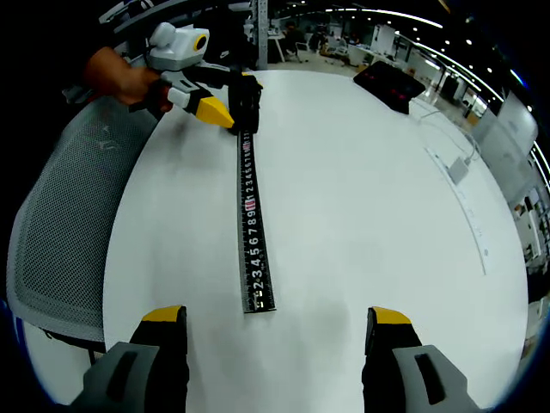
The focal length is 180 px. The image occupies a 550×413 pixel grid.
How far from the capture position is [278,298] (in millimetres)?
146

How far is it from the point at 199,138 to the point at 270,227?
0.193 m

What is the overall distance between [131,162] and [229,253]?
27.7cm

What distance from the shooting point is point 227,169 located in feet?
0.708

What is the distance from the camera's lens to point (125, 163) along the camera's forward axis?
234mm

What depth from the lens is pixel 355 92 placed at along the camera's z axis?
1.255 ft

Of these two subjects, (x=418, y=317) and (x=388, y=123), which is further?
(x=388, y=123)

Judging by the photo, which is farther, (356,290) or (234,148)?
(234,148)

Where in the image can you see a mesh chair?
(68, 232)

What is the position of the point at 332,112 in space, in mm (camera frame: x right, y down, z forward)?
(109, -210, 301)

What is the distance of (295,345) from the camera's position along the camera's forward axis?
0.126 meters

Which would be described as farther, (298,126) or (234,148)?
(298,126)

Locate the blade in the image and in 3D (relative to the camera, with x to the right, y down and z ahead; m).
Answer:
(253, 224), at (-0.021, 0.004, 0.165)

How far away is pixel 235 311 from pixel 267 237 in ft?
0.246

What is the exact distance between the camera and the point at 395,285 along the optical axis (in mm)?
150

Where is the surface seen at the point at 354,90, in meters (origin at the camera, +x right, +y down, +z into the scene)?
(0.223, -0.368, 0.390)

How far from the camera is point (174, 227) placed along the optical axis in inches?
6.92

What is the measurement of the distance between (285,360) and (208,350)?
6.7 centimetres

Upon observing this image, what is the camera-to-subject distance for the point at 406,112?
35.3 centimetres
